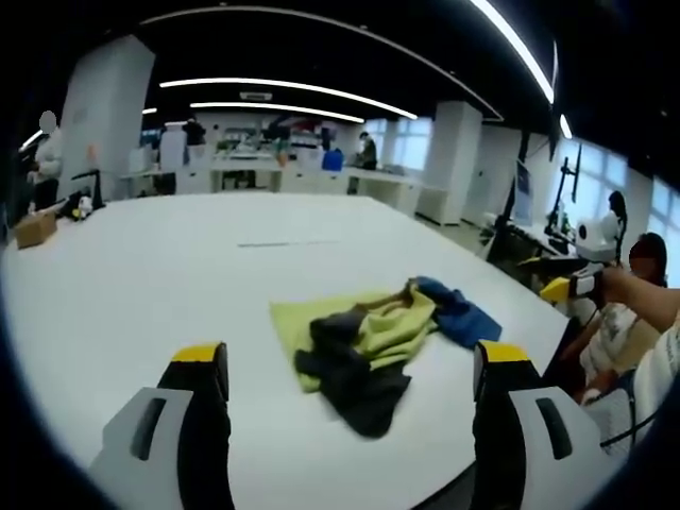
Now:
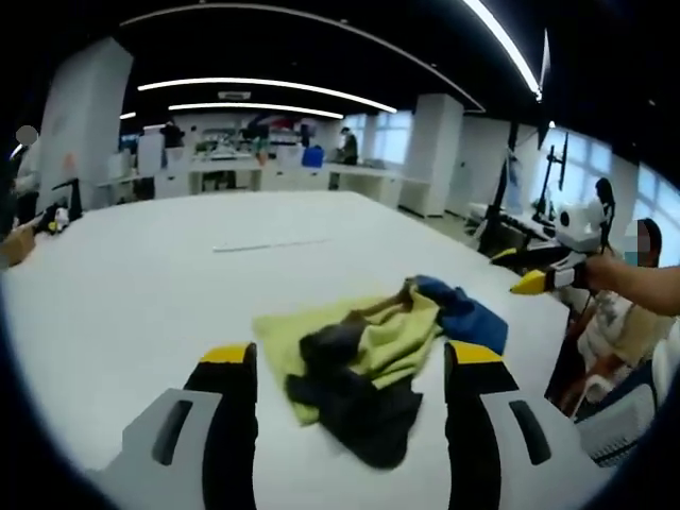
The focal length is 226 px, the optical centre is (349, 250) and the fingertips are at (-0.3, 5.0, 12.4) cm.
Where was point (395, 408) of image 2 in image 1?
[385, 385]
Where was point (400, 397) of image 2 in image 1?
[389, 378]
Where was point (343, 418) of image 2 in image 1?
[340, 389]
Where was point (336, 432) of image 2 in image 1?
[333, 401]
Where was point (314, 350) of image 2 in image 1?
[321, 331]
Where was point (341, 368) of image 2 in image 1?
[343, 347]
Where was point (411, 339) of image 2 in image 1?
[406, 330]
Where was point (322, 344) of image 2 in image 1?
[327, 326]
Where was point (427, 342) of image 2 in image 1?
[421, 335]
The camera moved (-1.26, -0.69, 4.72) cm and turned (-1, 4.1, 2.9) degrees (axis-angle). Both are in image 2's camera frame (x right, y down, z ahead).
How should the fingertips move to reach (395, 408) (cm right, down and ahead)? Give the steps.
In image 1: (385, 385)
Lens distortion: too large to triangulate
Estimated depth ≈ 17.1 cm
Right of the camera ≈ 4.3 cm
Down from the camera ≈ 14.8 cm
Offset = (right, down, depth) - fingertips = (4.3, 14.8, 17.1) - (-0.3, 5.0, 12.4) = (4.6, 9.8, 4.7) cm
Between the fingers? no
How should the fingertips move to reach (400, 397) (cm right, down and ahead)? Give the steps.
In image 1: (389, 378)
Lens distortion: too large to triangulate
Estimated depth ≈ 19.0 cm
Right of the camera ≈ 5.1 cm
Down from the camera ≈ 15.0 cm
Offset = (right, down, depth) - fingertips = (5.1, 15.0, 19.0) - (-0.3, 5.0, 12.4) = (5.4, 10.0, 6.6) cm
Between the fingers? no
